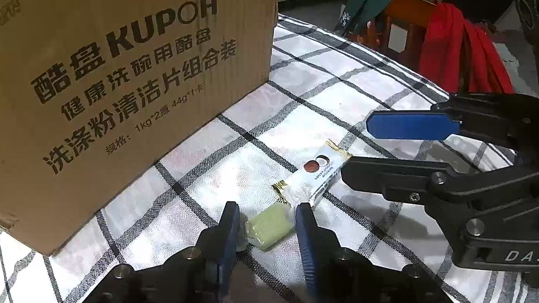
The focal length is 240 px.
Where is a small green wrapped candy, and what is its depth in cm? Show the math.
Position in the image: (270, 229)
Opposite edges: (261, 211), (281, 241)
Size in pixels = sqrt((281 - 261)**2 + (241 - 211)**2) = 36 px
Real size ~ 1.9 cm
Depth = focal length * real size / size in pixels = 240 * 1.9 / 36 = 12.7 cm
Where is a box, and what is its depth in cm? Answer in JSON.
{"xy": [115, 60], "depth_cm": 8.6}
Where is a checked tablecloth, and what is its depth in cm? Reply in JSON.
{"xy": [348, 88], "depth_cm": 21.4}
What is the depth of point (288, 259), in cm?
11.5
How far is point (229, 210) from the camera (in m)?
0.112
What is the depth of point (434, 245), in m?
0.116
